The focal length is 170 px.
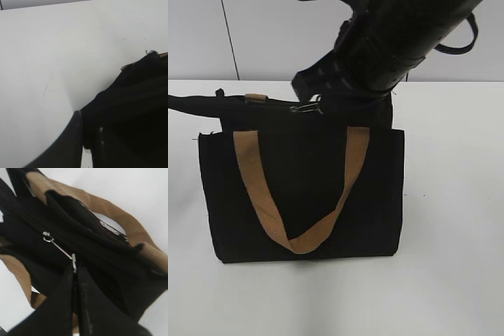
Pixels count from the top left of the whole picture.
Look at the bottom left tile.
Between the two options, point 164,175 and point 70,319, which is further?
point 164,175

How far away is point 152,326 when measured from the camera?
0.954ft

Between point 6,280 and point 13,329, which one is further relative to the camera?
point 6,280

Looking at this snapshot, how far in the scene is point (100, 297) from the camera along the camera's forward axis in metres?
0.083

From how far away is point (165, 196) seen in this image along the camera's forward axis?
0.307 meters

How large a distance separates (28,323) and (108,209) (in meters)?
0.248

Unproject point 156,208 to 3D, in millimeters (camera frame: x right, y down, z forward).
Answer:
(127, -76, 307)

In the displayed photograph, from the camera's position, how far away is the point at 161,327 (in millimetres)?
289

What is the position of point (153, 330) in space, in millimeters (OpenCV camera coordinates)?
(112, 127, 290)

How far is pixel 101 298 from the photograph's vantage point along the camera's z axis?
0.082 m

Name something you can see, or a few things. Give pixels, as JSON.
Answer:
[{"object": "zipper", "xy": [59, 249]}]

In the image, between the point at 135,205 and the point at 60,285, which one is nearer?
the point at 60,285

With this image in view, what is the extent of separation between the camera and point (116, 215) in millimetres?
282

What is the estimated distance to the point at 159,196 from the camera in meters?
0.308

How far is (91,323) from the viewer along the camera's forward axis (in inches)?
2.42

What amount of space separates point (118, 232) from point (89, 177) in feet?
0.395

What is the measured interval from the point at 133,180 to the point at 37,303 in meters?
0.270
